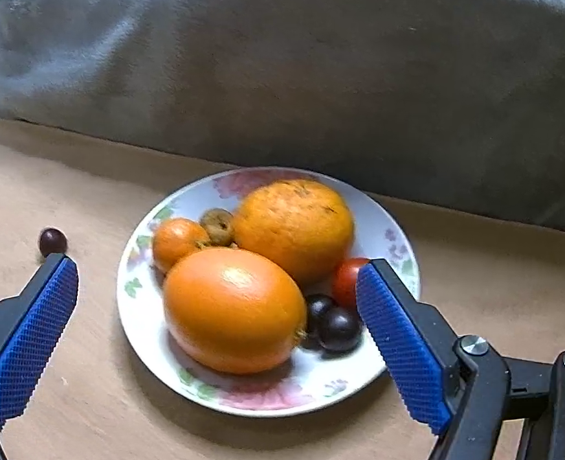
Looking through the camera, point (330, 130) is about 0.268 meters away.
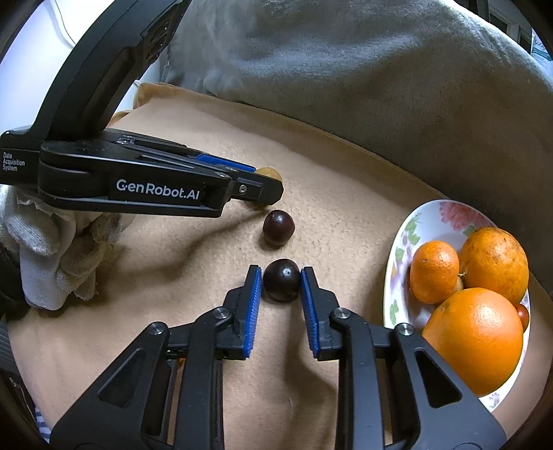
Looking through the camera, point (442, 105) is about 0.104 meters away.
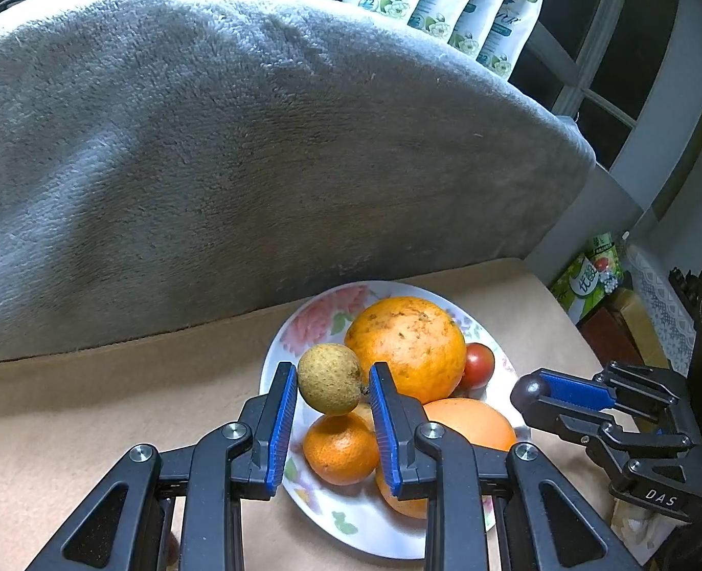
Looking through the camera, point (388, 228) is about 0.196 meters away.
